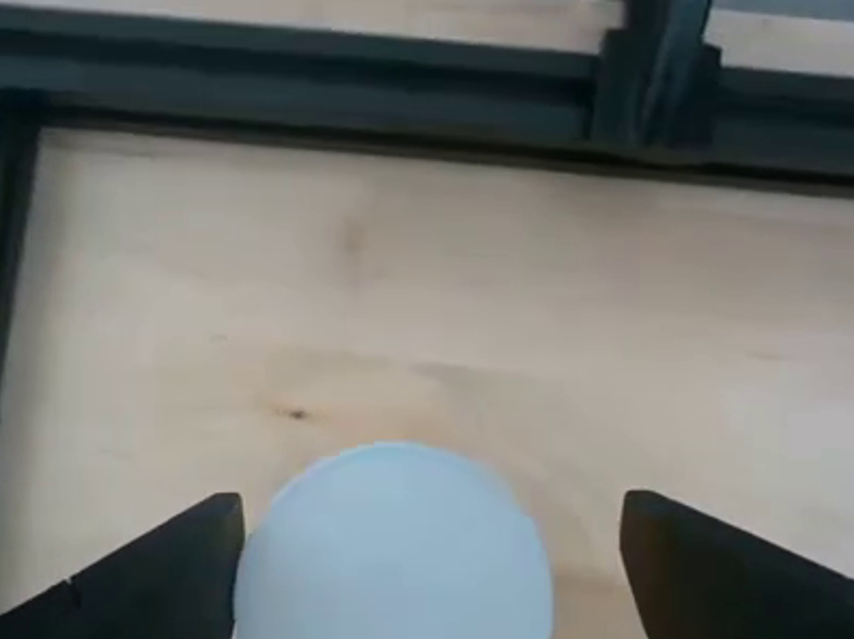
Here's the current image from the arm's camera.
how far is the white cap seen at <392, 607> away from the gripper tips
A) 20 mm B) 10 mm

A) 20 mm

